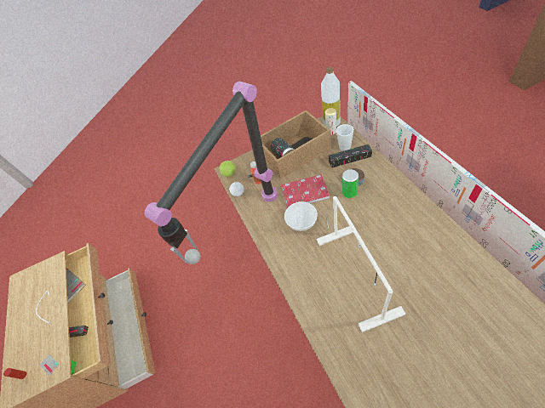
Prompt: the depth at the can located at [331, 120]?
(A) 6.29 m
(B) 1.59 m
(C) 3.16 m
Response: (B)

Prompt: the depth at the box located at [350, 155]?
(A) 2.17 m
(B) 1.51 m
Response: (B)

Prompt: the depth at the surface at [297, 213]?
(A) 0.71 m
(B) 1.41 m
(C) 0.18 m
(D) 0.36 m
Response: (B)

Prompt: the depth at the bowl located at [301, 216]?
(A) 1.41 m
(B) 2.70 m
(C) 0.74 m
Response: (A)

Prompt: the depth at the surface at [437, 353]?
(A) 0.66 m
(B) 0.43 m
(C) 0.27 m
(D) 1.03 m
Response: (D)

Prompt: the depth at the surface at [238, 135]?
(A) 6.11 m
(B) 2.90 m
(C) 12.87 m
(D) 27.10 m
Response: (B)

